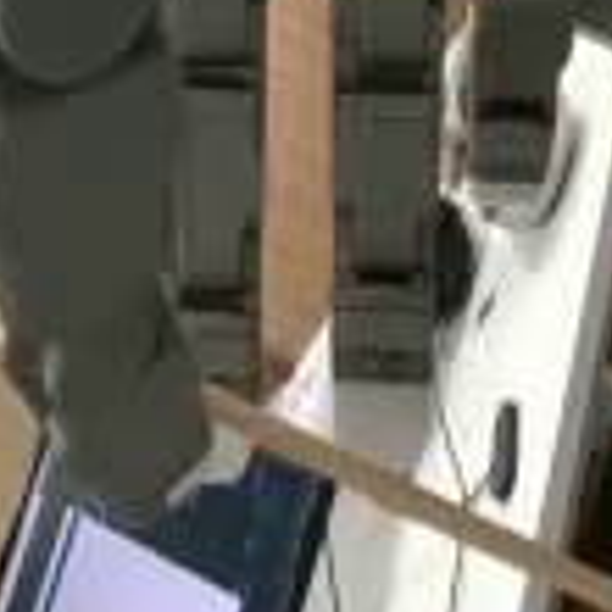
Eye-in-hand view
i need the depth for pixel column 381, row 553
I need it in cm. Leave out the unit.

90.3

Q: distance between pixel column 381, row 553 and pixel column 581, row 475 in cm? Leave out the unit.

39.4

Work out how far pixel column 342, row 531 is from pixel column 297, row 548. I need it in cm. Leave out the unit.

30.6

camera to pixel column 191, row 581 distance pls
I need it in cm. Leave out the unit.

84.6

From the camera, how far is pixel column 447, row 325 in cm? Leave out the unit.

90.7

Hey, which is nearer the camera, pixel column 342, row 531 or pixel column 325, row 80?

pixel column 342, row 531

